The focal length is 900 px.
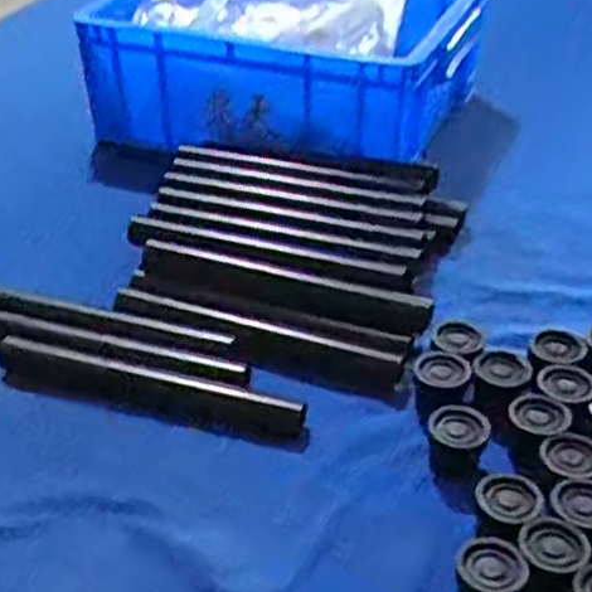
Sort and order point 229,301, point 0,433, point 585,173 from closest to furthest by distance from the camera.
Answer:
1. point 0,433
2. point 229,301
3. point 585,173

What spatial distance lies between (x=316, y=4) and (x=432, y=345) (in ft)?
1.211

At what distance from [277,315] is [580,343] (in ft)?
0.651

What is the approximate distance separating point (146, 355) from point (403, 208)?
22.7 cm

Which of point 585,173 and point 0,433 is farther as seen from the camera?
point 585,173

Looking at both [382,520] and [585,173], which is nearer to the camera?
[382,520]

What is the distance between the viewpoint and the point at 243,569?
0.490m

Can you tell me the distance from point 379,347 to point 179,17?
1.357ft

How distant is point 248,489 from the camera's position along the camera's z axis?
0.531 metres

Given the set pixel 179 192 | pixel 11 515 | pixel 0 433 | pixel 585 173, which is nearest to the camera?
pixel 11 515

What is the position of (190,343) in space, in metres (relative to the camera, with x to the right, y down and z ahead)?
(-0.073, 0.033, 0.625)

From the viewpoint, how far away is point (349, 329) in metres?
0.624

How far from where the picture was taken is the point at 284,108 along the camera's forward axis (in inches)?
29.64

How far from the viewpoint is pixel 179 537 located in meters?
0.502

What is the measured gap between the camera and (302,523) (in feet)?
1.704

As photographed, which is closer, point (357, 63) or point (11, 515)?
point (11, 515)

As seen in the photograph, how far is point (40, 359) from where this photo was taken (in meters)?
0.607

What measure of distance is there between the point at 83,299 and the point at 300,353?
0.167 m

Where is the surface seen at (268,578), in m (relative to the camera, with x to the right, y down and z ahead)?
(-0.015, 0.156, 0.491)

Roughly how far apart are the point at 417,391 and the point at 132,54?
16.05 inches

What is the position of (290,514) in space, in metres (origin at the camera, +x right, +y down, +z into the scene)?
(-0.003, 0.128, 0.525)

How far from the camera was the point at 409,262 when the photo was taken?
0.660 m

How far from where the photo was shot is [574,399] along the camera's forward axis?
558 mm
